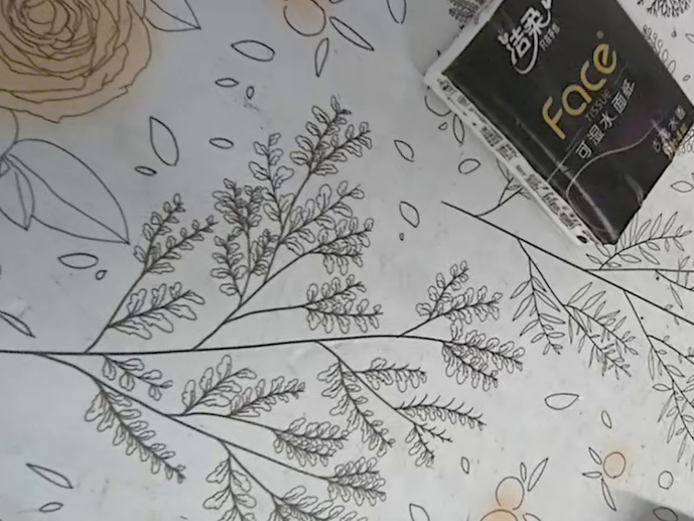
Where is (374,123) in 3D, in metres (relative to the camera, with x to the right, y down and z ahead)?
(0.009, -0.032, 0.178)

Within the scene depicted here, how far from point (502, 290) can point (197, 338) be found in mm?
77

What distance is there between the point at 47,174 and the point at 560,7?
11.8 cm

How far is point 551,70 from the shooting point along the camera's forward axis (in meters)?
0.162

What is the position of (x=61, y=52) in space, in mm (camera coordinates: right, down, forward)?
(-54, -39, 163)

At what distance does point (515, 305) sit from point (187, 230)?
0.278 feet

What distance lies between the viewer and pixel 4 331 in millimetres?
164

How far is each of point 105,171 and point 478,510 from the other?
121mm

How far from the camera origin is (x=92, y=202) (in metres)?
0.165

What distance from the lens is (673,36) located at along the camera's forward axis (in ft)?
0.652

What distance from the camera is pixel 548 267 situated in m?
0.191

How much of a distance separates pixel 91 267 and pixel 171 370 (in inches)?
1.03

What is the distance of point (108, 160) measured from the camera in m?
0.166

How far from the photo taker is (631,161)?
0.560 ft

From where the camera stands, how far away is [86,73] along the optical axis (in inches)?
6.46

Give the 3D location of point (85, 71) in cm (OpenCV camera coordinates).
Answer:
(-5.0, -3.6, 16.4)

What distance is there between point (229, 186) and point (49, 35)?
0.042 meters

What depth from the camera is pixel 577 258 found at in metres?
0.193
